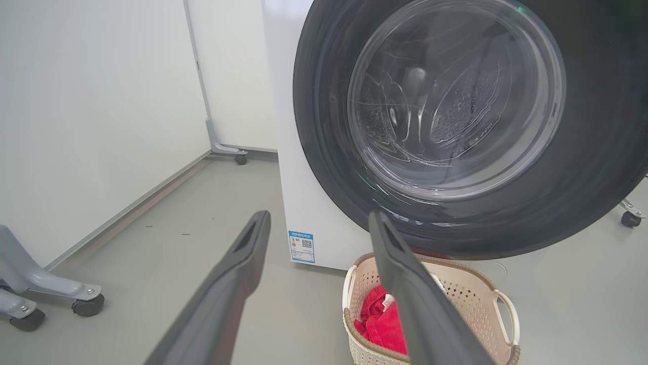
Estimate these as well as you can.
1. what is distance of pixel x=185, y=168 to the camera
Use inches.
41.5 inches
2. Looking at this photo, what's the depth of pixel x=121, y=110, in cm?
74.7 centimetres
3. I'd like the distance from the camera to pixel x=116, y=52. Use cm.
70.0 centimetres
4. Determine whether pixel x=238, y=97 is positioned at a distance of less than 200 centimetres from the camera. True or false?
True
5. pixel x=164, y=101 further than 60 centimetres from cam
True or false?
True
